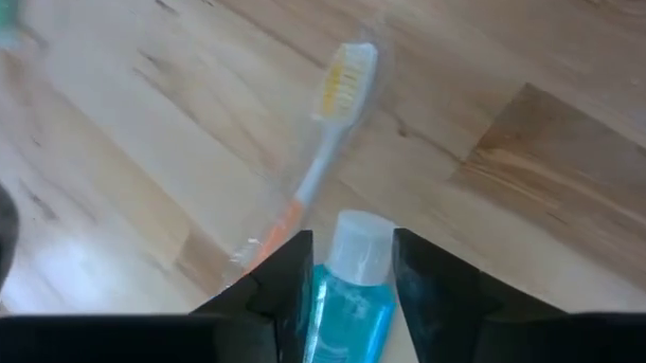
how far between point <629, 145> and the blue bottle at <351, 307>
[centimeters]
10.3
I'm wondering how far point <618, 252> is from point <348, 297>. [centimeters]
8.7
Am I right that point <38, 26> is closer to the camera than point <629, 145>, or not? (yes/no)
no
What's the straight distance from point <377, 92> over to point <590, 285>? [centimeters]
9.6
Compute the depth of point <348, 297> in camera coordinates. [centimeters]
12.7
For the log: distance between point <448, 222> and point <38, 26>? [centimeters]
26.4
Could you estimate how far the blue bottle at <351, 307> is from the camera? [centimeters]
12.7
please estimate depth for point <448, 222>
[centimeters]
12.4
